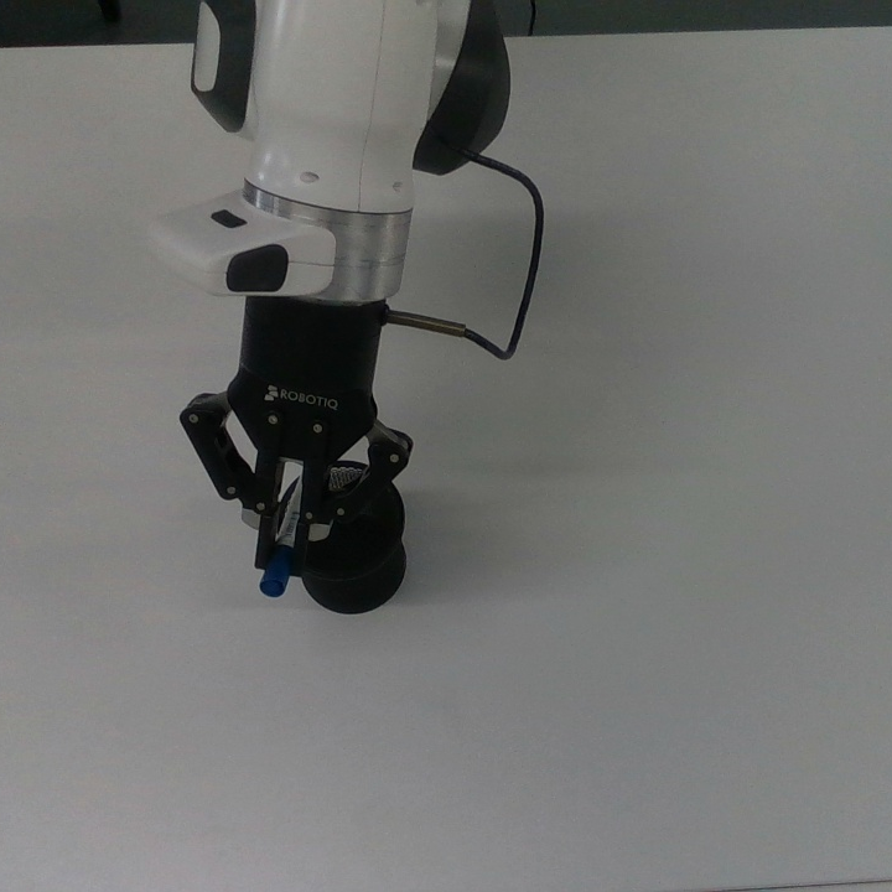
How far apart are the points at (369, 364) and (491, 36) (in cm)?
20.6
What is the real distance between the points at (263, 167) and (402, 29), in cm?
9.7
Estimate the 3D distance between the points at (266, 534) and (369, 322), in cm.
14.8
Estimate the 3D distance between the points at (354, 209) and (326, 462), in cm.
15.0
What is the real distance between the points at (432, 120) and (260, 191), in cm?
13.1
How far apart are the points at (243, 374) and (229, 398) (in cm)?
1.7
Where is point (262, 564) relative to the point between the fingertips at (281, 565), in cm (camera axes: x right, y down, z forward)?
-0.9, -0.2, -1.2
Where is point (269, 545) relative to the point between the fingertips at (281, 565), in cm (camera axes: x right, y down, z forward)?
-0.6, -1.3, -0.8
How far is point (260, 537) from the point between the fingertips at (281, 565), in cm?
2.8
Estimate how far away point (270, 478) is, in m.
0.627
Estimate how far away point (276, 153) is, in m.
0.542
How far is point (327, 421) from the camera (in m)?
0.614
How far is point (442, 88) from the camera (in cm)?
62.6
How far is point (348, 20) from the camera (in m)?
0.509
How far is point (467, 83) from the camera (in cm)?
63.0
